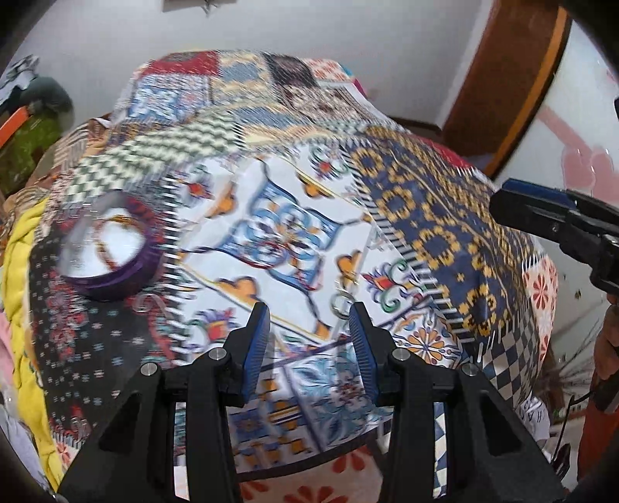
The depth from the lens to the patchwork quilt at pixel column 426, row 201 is 22.1 centimetres.
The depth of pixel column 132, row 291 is 14.7 centimetres.
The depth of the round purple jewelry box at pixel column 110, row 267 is 13.3 centimetres.
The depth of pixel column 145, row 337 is 13.0 centimetres.
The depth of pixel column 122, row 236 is 15.0 centimetres.
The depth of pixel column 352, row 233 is 22.6 centimetres.
